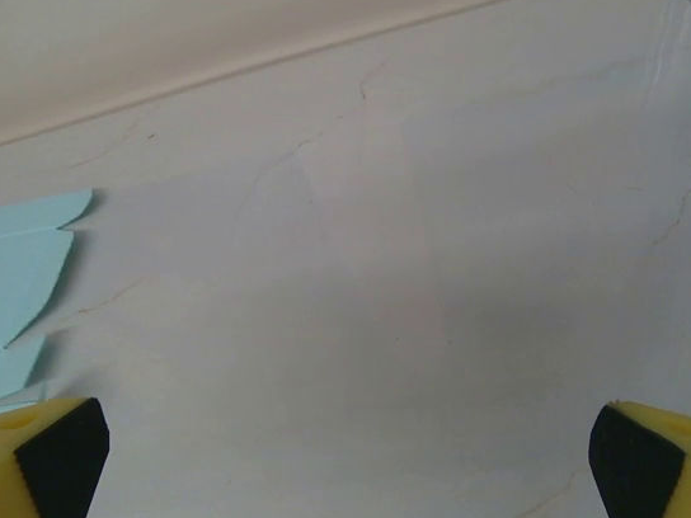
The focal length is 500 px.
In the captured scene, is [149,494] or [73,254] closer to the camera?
[149,494]

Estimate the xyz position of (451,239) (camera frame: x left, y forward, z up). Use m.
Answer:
(-0.060, 0.284, 0.011)

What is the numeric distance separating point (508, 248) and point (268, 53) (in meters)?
0.315

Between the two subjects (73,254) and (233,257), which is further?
(73,254)

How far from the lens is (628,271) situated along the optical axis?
246 mm

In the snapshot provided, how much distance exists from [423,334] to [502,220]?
0.083m

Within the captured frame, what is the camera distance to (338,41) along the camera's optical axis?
0.455 meters

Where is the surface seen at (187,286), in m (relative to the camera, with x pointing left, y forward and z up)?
(0.100, 0.315, -0.017)

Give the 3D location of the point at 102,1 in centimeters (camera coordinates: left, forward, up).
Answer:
(21.1, 42.2, 22.4)

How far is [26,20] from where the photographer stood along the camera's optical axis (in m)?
0.429

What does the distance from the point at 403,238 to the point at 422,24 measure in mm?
236

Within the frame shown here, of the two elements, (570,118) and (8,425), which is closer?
(8,425)

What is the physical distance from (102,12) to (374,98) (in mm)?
259

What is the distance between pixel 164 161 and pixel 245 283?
6.33 inches

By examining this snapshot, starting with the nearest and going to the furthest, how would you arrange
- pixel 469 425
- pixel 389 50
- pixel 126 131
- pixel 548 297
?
pixel 469 425 → pixel 548 297 → pixel 389 50 → pixel 126 131

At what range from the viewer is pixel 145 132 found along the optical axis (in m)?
0.435

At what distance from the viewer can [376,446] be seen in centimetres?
22.8

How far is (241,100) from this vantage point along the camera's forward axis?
0.425 m

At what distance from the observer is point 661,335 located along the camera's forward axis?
0.735 ft

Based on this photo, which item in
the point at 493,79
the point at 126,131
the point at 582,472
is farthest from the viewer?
the point at 126,131

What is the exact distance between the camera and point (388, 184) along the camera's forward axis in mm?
323

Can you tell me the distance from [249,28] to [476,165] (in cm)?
26.7

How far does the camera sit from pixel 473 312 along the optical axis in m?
0.254
